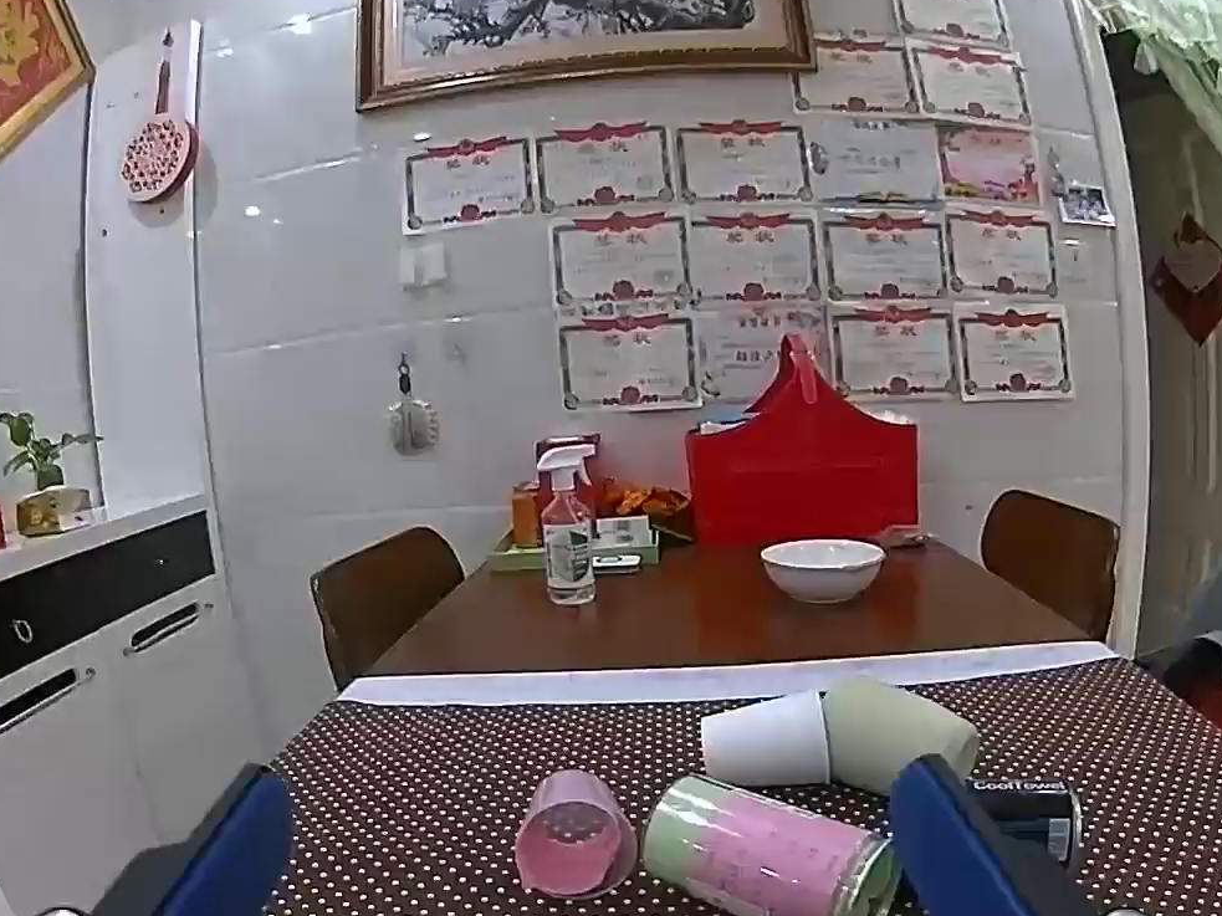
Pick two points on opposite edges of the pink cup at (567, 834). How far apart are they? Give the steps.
True size ≈ 6.9 cm
Edge pixels: (516, 837), (634, 831)
Size in the image = √((634 − 516)² + (837 − 831)²) = 118 px
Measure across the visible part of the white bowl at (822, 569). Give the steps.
True size ≈ 15.2 cm
Edge pixels: (765, 572), (878, 572)
Size in the image = 878 − 765 = 113 px
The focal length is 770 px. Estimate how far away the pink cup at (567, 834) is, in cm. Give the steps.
Depth = focal length × true size ÷ size in the image = 770 × 6.9 ÷ 118 = 45.0 cm
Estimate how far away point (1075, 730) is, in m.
0.55
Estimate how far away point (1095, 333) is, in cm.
137.7
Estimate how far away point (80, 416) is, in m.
1.59
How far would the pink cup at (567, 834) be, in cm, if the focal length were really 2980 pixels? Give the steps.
Depth = focal length × true size ÷ size in the image = 2980 × 6.9 ÷ 118 = 174.3 cm
